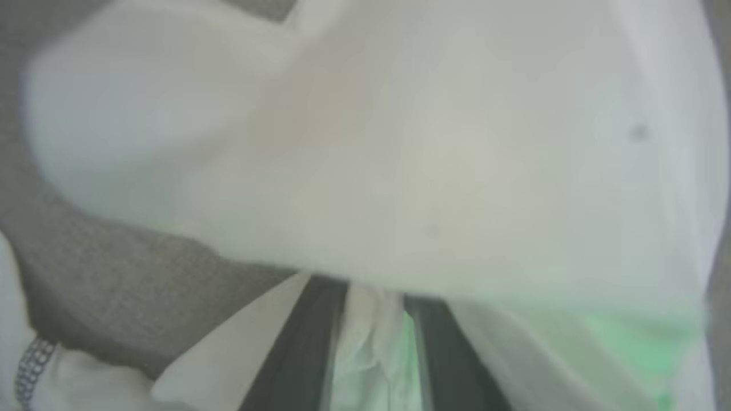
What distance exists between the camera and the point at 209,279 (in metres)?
0.088
